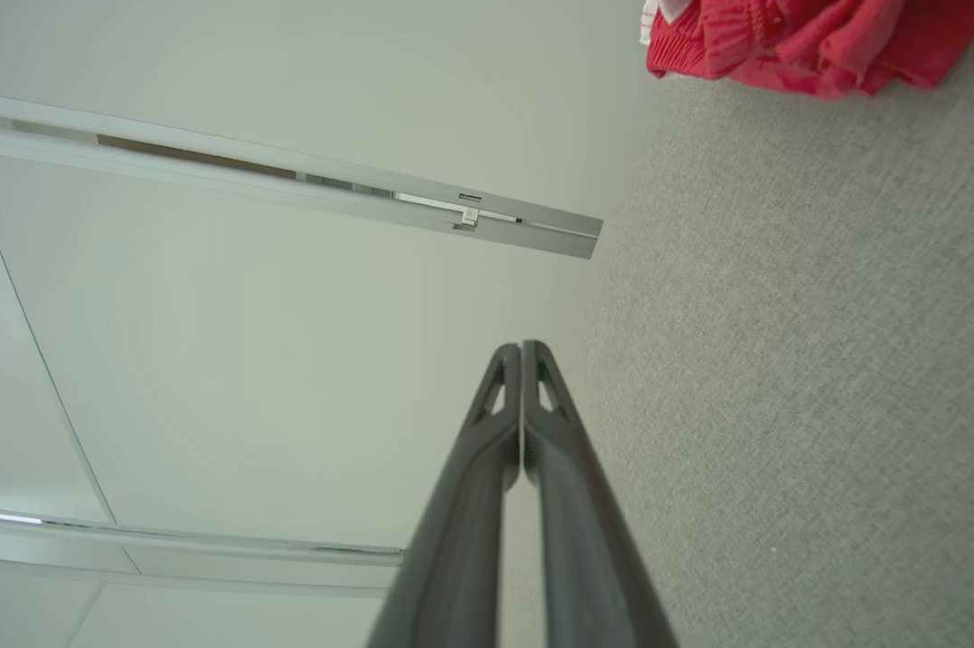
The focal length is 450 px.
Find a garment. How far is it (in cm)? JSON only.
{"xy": [823, 45], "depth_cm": 12.5}
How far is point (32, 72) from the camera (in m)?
0.588
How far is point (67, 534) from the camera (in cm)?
116.1
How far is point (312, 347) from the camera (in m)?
0.870
